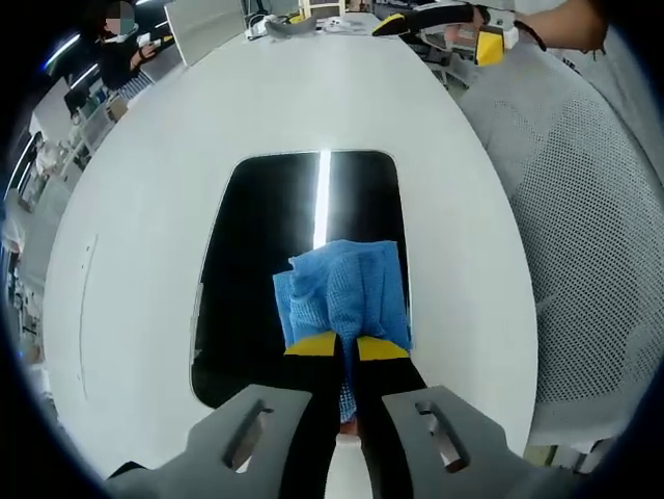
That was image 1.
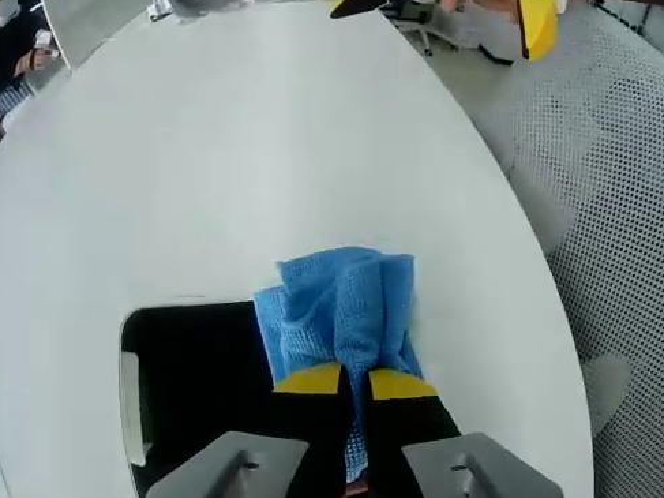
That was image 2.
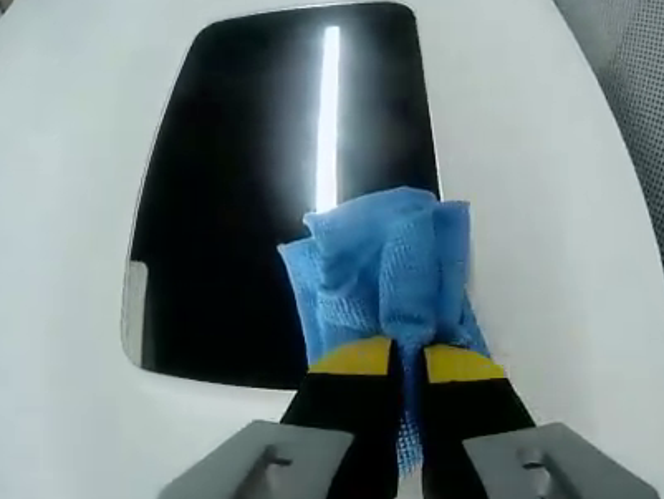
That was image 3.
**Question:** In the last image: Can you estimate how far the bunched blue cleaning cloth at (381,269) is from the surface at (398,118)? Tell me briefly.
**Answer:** Straight line: 87 mm.

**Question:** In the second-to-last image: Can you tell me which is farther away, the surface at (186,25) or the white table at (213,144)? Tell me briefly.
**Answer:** That would be the surface at (186,25).

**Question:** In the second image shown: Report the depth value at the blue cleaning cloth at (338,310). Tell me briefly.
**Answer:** About 119 mm from the camera.

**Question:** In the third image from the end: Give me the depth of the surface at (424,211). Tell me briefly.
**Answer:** Its depth is about 169 mm.

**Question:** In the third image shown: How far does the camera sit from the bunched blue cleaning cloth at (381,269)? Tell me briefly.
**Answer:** The depth is 123 mm.

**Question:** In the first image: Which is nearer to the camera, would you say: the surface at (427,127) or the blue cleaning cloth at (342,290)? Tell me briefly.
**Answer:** The blue cleaning cloth at (342,290) is closer to the camera.

